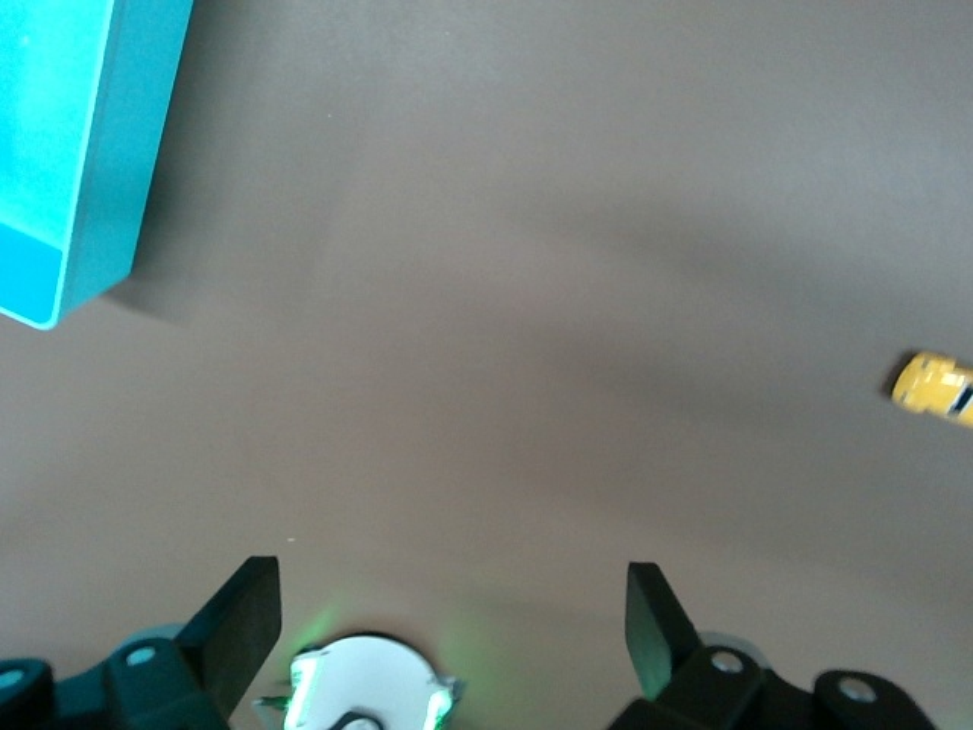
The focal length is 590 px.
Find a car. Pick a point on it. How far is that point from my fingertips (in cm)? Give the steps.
Where the fingertips would meet: pixel (454, 594), depth ≈ 16.4 cm
Car: pixel (935, 385), depth ≈ 48.3 cm
Ahead = object depth − fingertip depth = 48.3 − 16.4 = 31.9 cm
Right of the fingertips ≈ 37.8 cm
Down from the fingertips ≈ -5.1 cm
Distance = √(ahead² + right² + down²) = √(31.9² + 37.8² + (-5.1)²) = 49.7 cm
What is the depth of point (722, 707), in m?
0.09
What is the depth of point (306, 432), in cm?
56.8
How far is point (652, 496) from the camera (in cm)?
57.2
